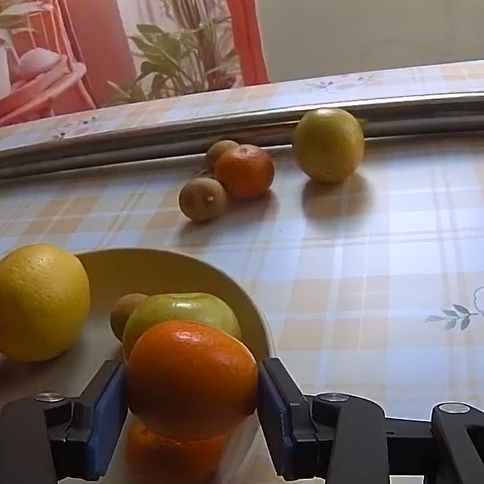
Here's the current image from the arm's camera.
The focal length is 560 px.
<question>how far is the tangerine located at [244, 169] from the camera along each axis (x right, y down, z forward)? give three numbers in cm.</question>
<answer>(3.1, -4.6, 33.5)</answer>
